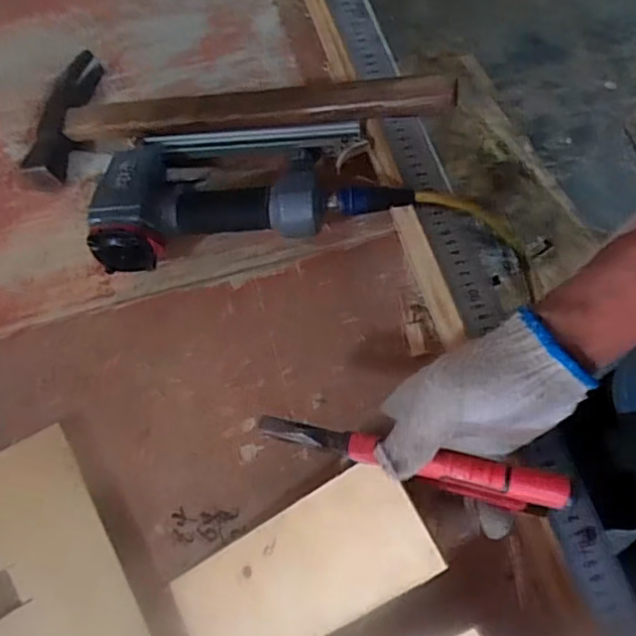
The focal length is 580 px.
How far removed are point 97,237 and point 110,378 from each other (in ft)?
0.39

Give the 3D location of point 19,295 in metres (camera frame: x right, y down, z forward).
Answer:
(-0.271, -0.021, 0.525)

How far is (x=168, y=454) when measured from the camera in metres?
0.46

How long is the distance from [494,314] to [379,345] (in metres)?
0.10

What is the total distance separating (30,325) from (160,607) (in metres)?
0.26

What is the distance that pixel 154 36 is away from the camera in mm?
631

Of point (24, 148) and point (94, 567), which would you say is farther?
point (24, 148)

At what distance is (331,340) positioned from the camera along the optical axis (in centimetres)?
50.4

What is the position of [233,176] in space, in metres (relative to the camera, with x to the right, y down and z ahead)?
(-0.083, -0.139, 0.565)

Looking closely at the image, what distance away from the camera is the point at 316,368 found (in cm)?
49.5

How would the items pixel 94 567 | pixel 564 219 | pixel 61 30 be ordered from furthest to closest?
1. pixel 564 219
2. pixel 61 30
3. pixel 94 567

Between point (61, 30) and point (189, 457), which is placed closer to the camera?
point (189, 457)

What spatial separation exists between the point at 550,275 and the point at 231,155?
2.990 feet

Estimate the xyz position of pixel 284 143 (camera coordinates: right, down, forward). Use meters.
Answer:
(-0.031, -0.163, 0.537)

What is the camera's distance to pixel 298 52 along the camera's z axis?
621 mm

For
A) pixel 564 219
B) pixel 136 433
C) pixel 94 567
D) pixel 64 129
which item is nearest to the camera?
pixel 94 567

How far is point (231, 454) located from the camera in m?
0.47

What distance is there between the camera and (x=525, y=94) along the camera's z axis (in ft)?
5.10

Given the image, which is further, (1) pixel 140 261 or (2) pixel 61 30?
(2) pixel 61 30

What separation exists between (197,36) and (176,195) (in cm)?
23.6

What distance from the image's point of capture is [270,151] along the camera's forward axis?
0.54 metres

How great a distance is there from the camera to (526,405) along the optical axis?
13.06 inches
